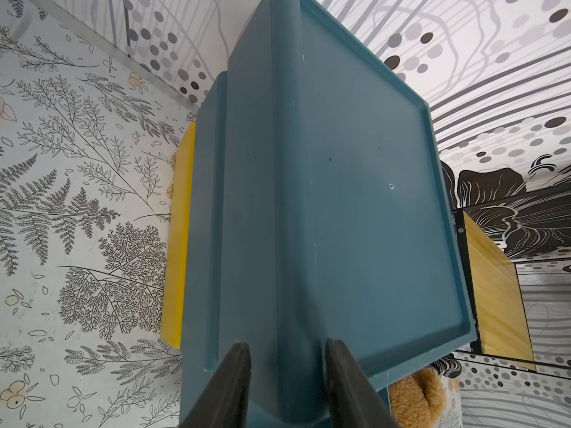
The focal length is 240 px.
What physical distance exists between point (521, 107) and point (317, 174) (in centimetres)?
34.0

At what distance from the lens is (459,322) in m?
0.192

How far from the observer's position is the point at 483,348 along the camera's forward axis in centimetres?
33.7

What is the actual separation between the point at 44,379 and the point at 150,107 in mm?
274

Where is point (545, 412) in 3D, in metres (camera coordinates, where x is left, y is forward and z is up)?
(-0.618, 0.571, -0.443)

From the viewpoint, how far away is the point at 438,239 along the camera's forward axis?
0.670 ft

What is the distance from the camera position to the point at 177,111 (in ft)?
1.040

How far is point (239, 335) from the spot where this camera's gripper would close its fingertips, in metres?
0.030

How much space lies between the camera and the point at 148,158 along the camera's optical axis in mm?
281

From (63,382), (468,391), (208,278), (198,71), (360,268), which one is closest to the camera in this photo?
(360,268)

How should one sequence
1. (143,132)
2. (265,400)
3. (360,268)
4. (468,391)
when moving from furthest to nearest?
(468,391) → (143,132) → (360,268) → (265,400)

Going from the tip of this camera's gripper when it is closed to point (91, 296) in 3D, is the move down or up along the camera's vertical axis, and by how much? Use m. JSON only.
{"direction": "down", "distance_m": 0.022}

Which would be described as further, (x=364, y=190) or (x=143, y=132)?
(x=143, y=132)

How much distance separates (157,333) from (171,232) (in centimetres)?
10.0

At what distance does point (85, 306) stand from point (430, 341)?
0.947 feet

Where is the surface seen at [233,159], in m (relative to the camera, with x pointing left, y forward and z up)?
(0.035, 0.161, 0.034)

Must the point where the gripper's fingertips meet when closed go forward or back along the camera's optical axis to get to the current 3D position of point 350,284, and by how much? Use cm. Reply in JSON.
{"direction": "forward", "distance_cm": 3.0}

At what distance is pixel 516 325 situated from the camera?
478 millimetres

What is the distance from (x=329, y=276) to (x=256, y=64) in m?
0.127

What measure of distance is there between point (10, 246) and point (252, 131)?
22.9 cm

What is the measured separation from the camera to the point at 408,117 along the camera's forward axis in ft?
0.717

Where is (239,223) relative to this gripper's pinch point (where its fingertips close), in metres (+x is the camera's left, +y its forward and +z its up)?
(0.026, 0.044, 0.046)

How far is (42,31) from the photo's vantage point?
0.241 metres

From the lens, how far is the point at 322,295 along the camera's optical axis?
11.1 centimetres

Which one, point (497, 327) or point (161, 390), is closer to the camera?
point (161, 390)

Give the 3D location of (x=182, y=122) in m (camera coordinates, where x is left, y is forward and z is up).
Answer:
(0.137, 0.318, 0.114)

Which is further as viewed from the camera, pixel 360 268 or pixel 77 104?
pixel 77 104
